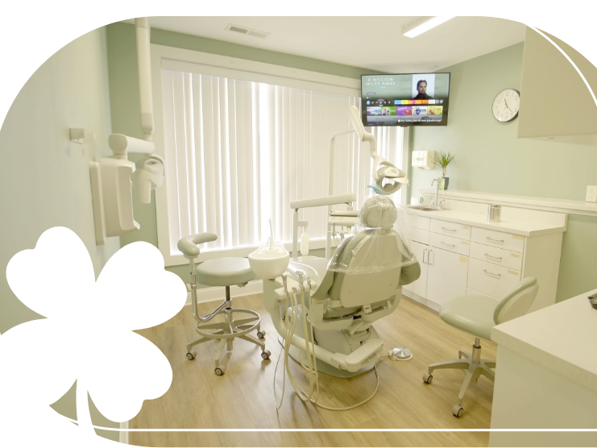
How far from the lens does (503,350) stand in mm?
838

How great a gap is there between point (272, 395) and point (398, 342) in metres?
1.08

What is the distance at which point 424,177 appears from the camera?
13.0 feet

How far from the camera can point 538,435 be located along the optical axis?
750 millimetres

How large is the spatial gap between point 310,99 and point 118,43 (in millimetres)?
1788

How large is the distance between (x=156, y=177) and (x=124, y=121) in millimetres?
2041

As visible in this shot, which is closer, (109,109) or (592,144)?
(592,144)

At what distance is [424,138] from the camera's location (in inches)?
156

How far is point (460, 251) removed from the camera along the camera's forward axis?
2.69 m

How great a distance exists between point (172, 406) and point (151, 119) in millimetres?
1490

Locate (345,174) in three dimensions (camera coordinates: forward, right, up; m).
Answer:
(3.78, 0.55, 0.58)

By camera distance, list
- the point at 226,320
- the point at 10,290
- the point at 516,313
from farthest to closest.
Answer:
the point at 226,320 > the point at 516,313 > the point at 10,290

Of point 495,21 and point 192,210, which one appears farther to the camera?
point 192,210

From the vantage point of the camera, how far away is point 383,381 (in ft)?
6.34

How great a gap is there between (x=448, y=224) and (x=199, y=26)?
266cm

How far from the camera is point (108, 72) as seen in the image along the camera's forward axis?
2577 millimetres

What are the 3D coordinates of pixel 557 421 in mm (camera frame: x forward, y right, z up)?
(725, 587, -445)

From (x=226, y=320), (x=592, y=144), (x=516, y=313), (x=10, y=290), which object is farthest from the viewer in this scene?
(x=226, y=320)

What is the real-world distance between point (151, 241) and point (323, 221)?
1.84 metres

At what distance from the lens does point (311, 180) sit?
3581 mm

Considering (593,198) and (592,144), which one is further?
(593,198)

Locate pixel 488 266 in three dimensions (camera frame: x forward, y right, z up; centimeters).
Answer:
(248, 147, -33)

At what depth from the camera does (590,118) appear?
0.62 m
